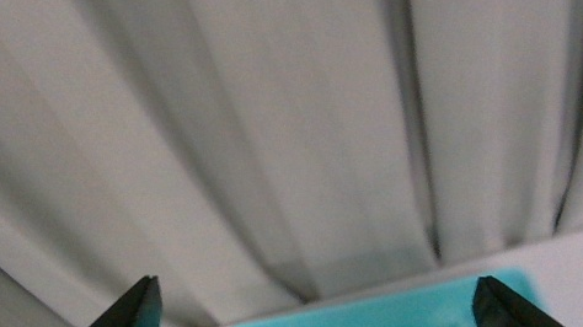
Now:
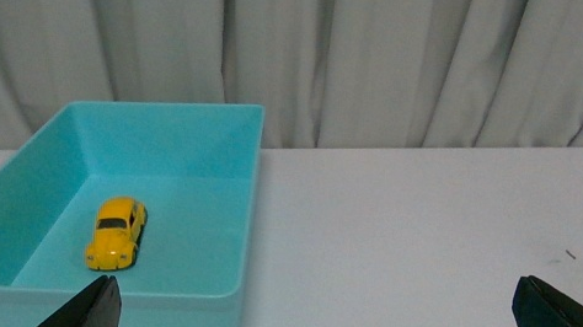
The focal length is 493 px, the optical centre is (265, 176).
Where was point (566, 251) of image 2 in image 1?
out of view
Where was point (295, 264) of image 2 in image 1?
out of view
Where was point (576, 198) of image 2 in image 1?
out of view
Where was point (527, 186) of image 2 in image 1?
out of view
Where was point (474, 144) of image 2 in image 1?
out of view
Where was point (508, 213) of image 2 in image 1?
out of view
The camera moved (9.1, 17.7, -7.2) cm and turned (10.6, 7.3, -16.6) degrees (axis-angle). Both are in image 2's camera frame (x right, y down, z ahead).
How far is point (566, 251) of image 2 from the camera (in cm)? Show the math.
Same point in image 1: out of view, so can't triangulate
Depth ≈ 51.1 cm
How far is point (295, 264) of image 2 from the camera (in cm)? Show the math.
Same point in image 1: out of view, so can't triangulate
Depth ≈ 48.8 cm
